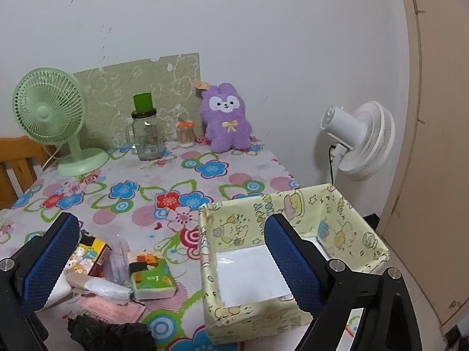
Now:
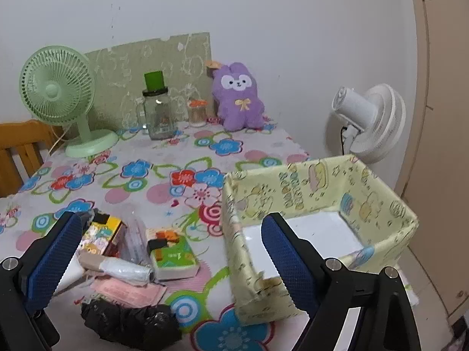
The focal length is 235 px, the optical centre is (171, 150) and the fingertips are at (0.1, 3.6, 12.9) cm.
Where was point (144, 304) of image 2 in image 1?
[124, 321]
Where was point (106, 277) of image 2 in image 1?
[91, 295]
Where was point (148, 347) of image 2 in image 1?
out of view
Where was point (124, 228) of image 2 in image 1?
[108, 250]
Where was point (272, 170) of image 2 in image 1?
[247, 200]
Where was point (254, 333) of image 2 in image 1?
out of view
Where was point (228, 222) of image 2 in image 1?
[200, 251]
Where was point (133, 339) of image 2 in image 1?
out of view
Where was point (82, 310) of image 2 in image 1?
[69, 324]
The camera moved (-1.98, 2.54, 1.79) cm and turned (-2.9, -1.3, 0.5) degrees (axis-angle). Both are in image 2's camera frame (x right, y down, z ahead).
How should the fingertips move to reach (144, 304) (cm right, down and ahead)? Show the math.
Match in image 1: (124, 321)
Lens distortion: too large to triangulate
Depth ~ 22.2 cm
Right of the camera ~ -3.1 cm
Down from the camera ~ 17.4 cm
From the fingertips = (right, down, depth) - fingertips = (-3.1, 17.4, 22.2) - (0.1, 3.6, 12.9) = (-3.2, 13.8, 9.3) cm
Between the fingers? no
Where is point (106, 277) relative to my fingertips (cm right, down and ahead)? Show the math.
Match in image 1: (91, 295)
Lens distortion: too large to triangulate
Depth ~ 26.2 cm
Right of the camera ~ -8.3 cm
Down from the camera ~ 16.4 cm
From the fingertips = (right, down, depth) - fingertips = (-8.3, 16.4, 26.2) - (0.1, 3.6, 12.9) = (-8.4, 12.8, 13.3) cm
Between the fingers? no
